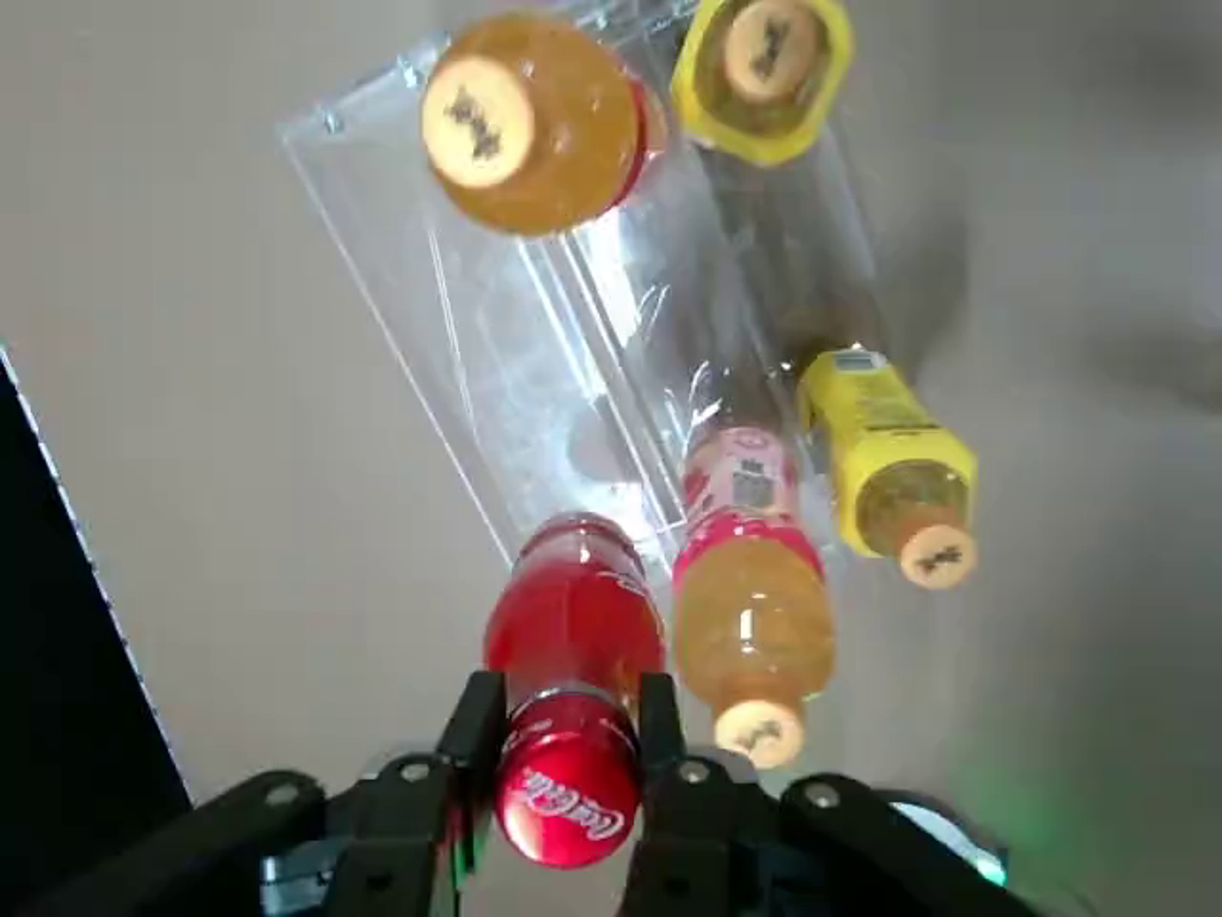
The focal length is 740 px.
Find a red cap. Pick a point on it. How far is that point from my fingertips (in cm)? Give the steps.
Where the fingertips would meet: at (575, 709), depth: about 15.6 cm
Red cap: at (566, 782), depth: about 12.1 cm
Forward = object depth - fingertip depth = 12.1 - 15.6 = -3.5 cm
Right of the fingertips: about 0.0 cm
Down from the fingertips: about 0.1 cm
Distance = sqrt(forward^2 + right^2 + down^2) = sqrt((-3.5)^2 + 0.0^2 + 0.1^2) = 3.5 cm
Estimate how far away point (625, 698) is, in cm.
14.4
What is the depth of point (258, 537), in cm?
60.3
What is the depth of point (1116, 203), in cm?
42.6
